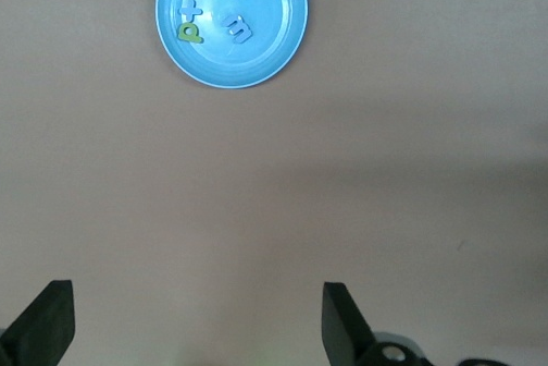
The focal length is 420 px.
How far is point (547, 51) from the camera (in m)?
0.566
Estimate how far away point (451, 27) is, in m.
0.565
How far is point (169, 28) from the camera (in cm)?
57.1
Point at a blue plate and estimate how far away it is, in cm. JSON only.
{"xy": [278, 1], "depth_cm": 56.2}
